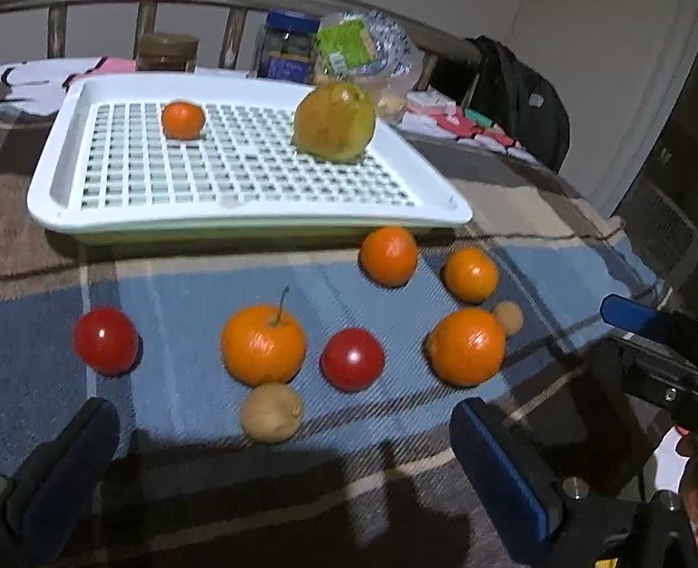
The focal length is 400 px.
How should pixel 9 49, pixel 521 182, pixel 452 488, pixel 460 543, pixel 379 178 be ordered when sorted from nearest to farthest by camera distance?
pixel 460 543
pixel 452 488
pixel 379 178
pixel 521 182
pixel 9 49

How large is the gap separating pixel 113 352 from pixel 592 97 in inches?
84.78

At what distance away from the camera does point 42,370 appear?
13.7cm

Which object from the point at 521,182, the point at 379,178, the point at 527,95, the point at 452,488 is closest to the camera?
the point at 452,488

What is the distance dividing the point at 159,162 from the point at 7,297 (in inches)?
6.05

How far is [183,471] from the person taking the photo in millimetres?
137

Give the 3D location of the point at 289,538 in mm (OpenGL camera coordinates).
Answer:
(-20, -100, -133)

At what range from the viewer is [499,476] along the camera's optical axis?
0.274 ft

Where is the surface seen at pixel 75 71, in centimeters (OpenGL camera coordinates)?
(-35.0, 28.9, -38.2)

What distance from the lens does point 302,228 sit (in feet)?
0.816

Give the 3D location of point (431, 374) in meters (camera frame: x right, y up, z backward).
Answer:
(0.049, -0.052, -0.223)

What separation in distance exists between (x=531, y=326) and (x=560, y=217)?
0.951 feet

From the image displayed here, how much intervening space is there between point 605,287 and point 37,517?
51.6 cm

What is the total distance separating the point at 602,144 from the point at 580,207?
140.8 centimetres

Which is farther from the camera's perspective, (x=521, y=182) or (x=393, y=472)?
(x=521, y=182)

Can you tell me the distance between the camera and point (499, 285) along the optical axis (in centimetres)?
31.8

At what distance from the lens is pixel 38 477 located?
57mm

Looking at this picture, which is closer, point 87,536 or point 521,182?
point 87,536

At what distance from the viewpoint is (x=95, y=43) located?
1099mm

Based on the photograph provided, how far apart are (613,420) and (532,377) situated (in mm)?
94

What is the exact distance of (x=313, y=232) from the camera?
0.257 metres

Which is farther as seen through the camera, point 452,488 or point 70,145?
point 70,145

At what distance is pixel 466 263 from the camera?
0.272 meters
